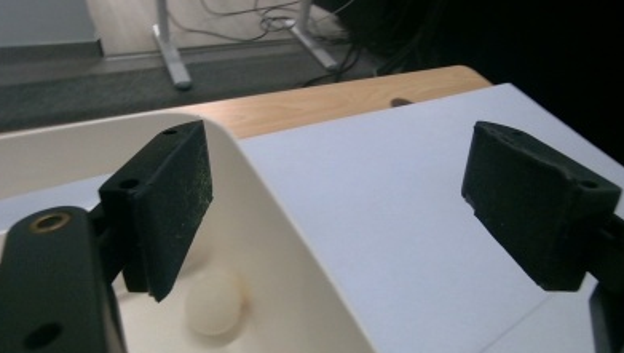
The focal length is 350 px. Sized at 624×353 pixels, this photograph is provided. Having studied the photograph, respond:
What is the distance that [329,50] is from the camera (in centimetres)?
210.1

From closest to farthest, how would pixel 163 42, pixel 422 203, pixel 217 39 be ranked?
1. pixel 422 203
2. pixel 163 42
3. pixel 217 39

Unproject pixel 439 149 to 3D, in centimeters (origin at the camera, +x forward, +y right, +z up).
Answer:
(47.1, 17.5, 3.7)

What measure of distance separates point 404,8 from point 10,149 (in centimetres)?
187.4

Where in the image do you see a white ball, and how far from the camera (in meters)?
(214, 301), 0.261 meters

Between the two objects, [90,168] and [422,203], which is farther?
[422,203]

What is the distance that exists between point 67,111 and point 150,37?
0.672m

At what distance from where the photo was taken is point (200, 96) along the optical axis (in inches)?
60.27

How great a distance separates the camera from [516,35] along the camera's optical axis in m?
1.337

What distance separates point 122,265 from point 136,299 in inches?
8.49

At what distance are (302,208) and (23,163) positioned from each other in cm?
22.8

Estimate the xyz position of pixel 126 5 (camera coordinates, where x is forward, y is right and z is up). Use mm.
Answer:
(1964, -1058, 977)

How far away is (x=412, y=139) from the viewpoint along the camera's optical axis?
47.3 centimetres

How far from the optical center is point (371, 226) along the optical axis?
1.164 ft

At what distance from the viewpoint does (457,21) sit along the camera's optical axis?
5.052 ft

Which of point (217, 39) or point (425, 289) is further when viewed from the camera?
point (217, 39)

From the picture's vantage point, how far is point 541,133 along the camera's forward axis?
0.561 m

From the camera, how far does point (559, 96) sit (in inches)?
47.91
